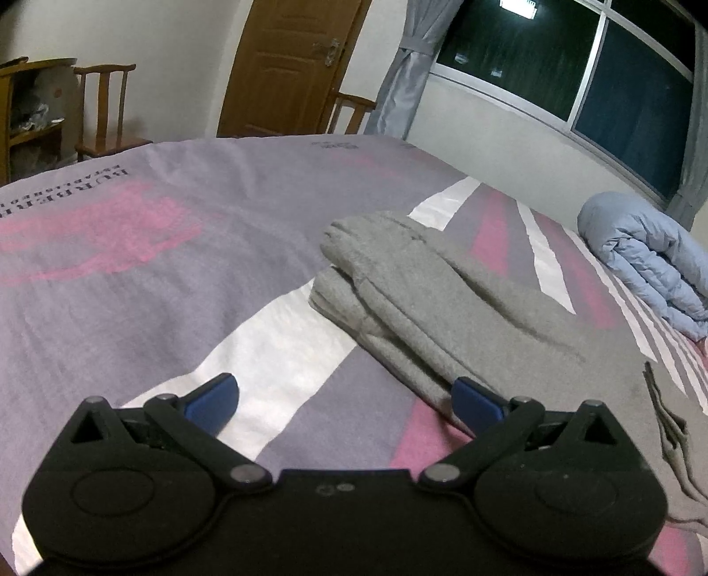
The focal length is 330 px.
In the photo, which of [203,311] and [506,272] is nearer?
[203,311]

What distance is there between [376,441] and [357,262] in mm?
102

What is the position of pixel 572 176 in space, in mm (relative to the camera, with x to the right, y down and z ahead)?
(1169, -651, 1322)

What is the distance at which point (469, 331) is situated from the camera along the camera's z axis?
0.202 metres

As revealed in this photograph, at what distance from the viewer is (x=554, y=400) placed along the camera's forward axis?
0.603 feet

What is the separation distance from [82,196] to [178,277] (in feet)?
0.573

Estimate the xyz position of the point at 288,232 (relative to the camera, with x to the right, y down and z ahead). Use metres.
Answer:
(-0.051, -0.060, 0.278)

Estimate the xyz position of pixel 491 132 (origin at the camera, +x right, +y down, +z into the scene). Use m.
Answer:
(0.737, -0.867, 1.409)

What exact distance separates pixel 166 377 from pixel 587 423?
0.163 meters

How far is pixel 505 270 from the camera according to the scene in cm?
37.6

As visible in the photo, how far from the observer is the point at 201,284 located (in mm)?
188

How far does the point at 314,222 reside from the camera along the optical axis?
313 mm

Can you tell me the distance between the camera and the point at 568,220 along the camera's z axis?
4.645 feet

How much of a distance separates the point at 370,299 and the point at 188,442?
0.430 feet

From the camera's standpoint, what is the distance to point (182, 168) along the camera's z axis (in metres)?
0.327

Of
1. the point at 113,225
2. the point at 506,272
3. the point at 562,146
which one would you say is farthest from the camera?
the point at 562,146

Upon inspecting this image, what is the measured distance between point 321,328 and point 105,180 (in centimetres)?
28.8

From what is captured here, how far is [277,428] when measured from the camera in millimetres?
131

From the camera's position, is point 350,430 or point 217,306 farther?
point 217,306

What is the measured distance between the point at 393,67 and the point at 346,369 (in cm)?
171.5

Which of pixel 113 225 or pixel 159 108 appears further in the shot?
pixel 159 108

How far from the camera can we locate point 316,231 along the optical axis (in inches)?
11.70

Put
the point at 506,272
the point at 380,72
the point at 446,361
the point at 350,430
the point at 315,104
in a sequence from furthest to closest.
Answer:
1. the point at 315,104
2. the point at 380,72
3. the point at 506,272
4. the point at 446,361
5. the point at 350,430
